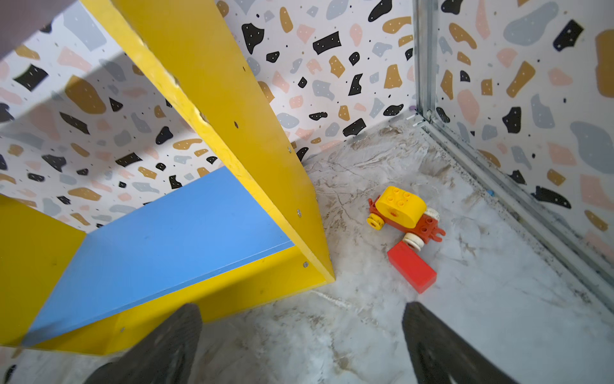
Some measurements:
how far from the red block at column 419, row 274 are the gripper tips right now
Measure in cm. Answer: 24.2 cm.
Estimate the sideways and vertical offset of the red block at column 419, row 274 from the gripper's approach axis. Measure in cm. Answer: Right 14.9 cm, then down 12.6 cm.
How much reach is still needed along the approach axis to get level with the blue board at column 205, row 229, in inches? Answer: 7.9 in.
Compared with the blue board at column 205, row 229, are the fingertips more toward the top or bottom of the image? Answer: Bottom.
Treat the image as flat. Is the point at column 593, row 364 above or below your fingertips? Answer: Below.
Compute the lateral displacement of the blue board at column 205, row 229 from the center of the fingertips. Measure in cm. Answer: Left 14.7 cm.
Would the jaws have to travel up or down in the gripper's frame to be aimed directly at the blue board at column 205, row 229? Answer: Down.
